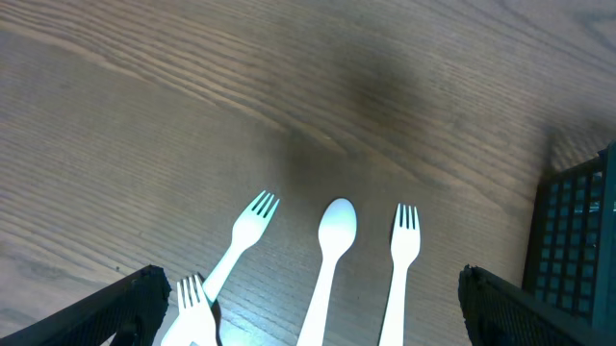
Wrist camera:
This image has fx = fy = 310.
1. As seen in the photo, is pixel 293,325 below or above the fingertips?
Pixel 293,325 appears below the fingertips in the photo.
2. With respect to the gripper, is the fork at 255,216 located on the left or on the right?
Left, as far as I can tell.
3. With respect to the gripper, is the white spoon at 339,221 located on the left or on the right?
Right, as far as I can tell.
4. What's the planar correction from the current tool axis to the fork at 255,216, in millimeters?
The gripper should go 48 millimeters left and 84 millimeters down.
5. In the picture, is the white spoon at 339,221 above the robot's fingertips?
Yes.
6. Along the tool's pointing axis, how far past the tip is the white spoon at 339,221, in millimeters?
The white spoon at 339,221: 164 millimeters.
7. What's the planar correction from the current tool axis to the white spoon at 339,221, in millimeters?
Move 26 millimeters right and 91 millimeters down.
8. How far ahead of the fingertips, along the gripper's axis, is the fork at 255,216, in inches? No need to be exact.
Looks like 6 inches.
